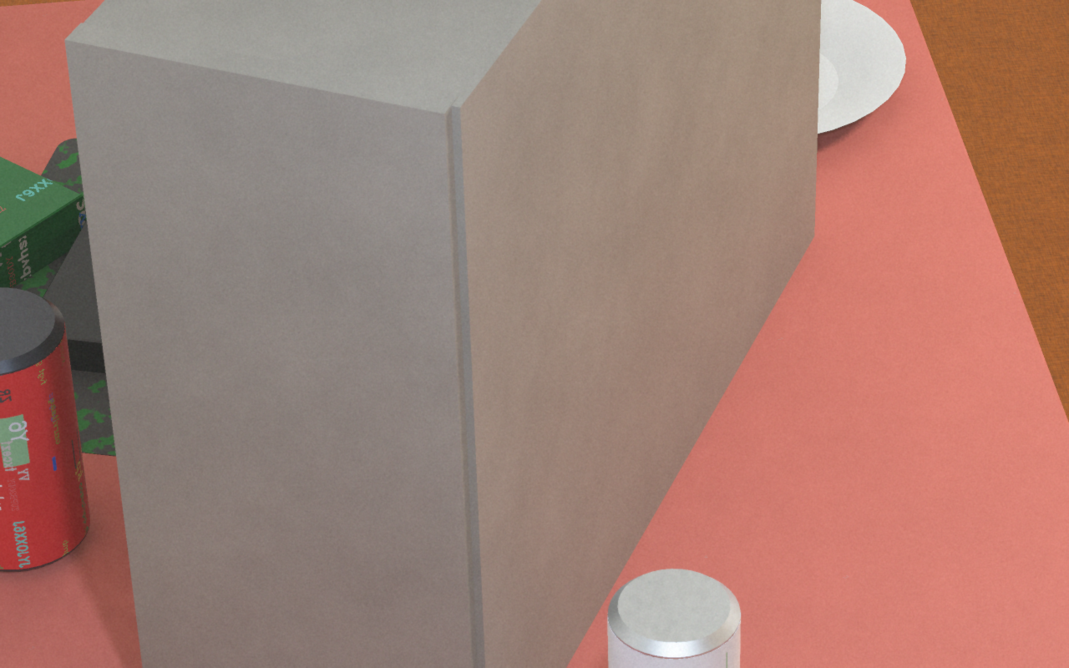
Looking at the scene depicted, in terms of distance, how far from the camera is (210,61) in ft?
4.24

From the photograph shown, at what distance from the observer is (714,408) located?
5.532ft

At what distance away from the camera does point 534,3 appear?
132.2 centimetres

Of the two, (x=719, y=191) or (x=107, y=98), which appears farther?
(x=719, y=191)

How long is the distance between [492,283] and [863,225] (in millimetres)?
514

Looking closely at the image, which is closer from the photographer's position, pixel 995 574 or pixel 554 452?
pixel 554 452

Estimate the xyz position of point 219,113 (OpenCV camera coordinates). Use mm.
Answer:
(-119, -84, 1300)

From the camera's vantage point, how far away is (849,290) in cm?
176.6

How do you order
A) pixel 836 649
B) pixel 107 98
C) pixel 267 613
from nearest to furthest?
pixel 107 98 → pixel 267 613 → pixel 836 649

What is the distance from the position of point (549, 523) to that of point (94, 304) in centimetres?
36.4

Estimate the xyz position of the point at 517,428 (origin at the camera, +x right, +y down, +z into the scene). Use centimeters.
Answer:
(-0.7, 3.9, 140.3)

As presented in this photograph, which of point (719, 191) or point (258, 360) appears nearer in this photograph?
point (258, 360)

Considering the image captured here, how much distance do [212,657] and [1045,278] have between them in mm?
1887

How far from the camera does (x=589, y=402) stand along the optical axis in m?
1.49

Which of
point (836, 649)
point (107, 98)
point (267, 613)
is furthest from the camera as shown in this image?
point (836, 649)

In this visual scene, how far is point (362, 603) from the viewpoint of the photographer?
142.3cm

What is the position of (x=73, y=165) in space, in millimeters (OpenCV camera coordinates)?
(-253, -92, 1878)

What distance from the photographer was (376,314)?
132.8 centimetres

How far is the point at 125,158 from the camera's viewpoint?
1331mm

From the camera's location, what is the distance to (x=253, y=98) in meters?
1.29

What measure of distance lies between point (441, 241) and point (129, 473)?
21.3cm

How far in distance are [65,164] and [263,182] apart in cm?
58.9

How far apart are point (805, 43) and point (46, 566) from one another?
1.493ft
